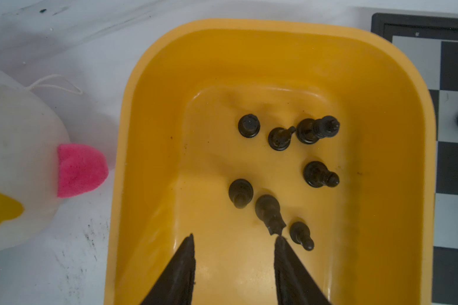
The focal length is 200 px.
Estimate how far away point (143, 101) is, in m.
0.11
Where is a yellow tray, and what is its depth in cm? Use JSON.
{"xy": [223, 69], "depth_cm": 14.7}
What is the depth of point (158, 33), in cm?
17.4
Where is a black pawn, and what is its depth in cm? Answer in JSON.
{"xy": [299, 231], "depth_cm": 15.2}
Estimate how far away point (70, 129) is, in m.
0.17
